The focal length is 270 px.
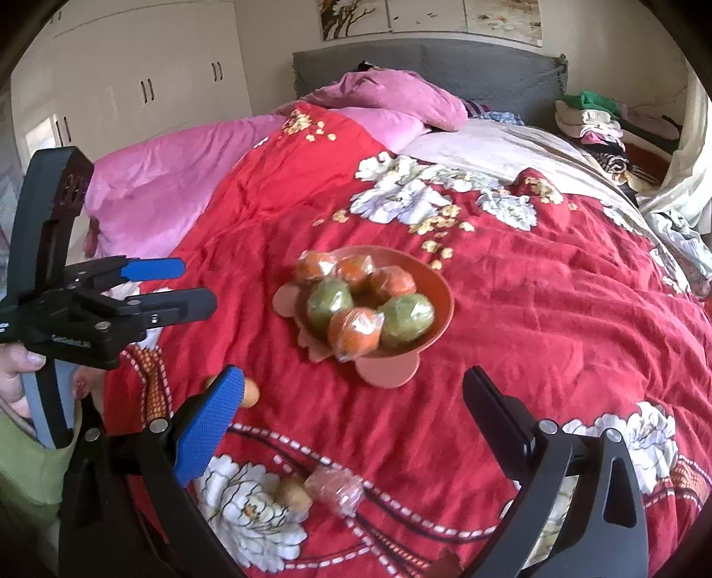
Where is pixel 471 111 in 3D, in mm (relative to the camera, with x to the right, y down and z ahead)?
(722, -1108, 1281)

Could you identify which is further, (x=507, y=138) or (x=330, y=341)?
(x=507, y=138)

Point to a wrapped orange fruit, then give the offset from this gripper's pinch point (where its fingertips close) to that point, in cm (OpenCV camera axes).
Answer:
(355, 331), offset (0.1, -0.9, 6.8)

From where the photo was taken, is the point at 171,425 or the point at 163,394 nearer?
the point at 171,425

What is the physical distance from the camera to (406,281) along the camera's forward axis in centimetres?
24.5

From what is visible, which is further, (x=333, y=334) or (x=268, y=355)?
(x=268, y=355)

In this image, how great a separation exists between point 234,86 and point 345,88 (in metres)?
2.103

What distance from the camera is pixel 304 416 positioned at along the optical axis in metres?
0.191

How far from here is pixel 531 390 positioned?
16.2 centimetres

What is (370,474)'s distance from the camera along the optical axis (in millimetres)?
155

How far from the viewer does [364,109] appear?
2.007ft

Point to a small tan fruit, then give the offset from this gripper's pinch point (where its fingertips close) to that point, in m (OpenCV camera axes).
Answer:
(293, 493), offset (-0.039, 0.092, 0.009)

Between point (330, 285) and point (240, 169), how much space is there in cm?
30.5

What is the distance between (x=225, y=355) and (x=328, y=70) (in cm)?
228.8

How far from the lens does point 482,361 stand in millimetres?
193

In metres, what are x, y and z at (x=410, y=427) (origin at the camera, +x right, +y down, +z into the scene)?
(0.041, 0.094, 0.171)

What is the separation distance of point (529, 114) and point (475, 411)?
209.7cm

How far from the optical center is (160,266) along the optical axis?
0.193 m

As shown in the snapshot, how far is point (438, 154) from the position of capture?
0.652 metres
